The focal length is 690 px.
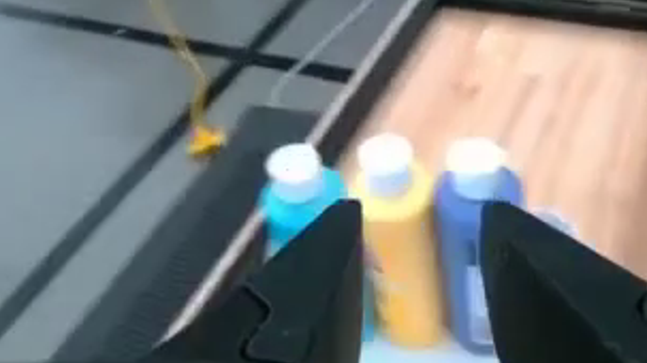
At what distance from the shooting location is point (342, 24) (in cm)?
224.3

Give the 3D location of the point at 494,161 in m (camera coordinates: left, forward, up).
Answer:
(-0.090, 0.358, 0.011)

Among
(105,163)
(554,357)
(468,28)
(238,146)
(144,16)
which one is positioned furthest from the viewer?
(144,16)

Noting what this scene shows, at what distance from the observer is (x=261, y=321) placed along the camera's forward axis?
70 mm

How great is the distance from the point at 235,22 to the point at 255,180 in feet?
5.572

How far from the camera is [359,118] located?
644mm

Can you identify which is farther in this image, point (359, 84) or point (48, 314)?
point (48, 314)

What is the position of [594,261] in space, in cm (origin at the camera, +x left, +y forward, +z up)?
(-3.2, 8.1, -0.9)

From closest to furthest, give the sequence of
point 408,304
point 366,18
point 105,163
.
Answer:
1. point 408,304
2. point 105,163
3. point 366,18

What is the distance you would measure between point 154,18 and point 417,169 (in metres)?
2.229

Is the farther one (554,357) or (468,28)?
(468,28)

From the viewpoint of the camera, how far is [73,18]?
8.391 feet

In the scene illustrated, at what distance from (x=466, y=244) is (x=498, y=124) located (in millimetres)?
264

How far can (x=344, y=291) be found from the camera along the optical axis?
82 mm

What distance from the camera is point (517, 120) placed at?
24.00 inches

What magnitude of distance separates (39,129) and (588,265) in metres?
2.226

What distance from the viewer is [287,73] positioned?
6.909 ft

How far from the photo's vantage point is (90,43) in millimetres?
2404

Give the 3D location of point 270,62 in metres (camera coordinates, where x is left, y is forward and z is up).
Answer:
(0.165, 2.157, 0.372)

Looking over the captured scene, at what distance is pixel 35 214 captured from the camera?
1858 millimetres

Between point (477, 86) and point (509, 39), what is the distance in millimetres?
81

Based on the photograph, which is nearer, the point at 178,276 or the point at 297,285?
the point at 297,285

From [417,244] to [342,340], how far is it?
1.038 feet
